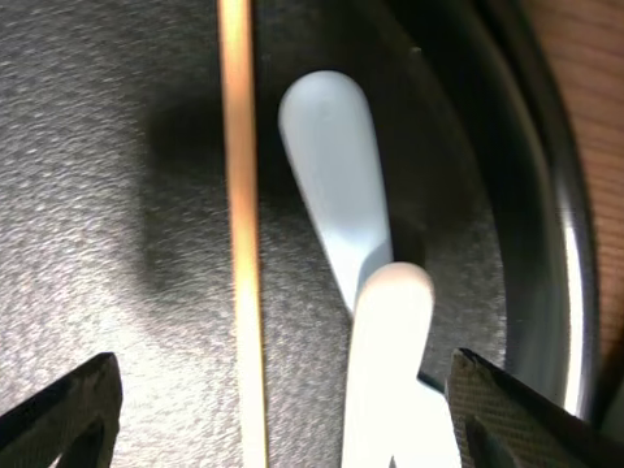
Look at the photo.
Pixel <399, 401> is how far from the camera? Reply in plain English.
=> From where the picture was taken, pixel <399, 401> is about 127 millimeters away.
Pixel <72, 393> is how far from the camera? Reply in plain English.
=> From where the picture was taken, pixel <72, 393> is about 72 millimeters away.
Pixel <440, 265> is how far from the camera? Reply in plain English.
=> From where the picture was taken, pixel <440, 265> is about 127 millimeters away.
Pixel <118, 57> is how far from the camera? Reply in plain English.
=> From where the picture was taken, pixel <118, 57> is about 98 millimeters away.
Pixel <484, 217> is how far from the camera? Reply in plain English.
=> From where the picture was taken, pixel <484, 217> is about 125 millimeters away.
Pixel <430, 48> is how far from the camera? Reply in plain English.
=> From where the picture was taken, pixel <430, 48> is about 109 millimeters away.
